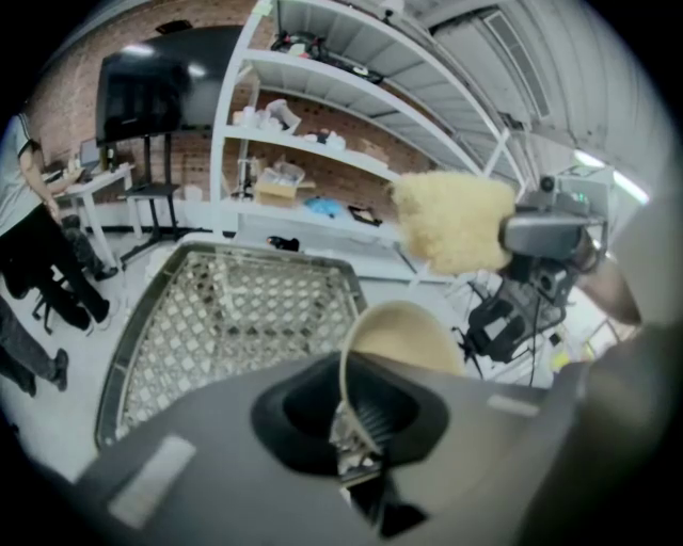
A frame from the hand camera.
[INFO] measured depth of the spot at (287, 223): 1.5 m.
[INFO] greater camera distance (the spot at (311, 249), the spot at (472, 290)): The spot at (472, 290).
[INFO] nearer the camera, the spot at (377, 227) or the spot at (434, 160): The spot at (377, 227).
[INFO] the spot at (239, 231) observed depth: 1.3 m.
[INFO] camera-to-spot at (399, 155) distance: 1.3 m.
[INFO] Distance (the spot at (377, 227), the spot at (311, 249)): 0.6 m.
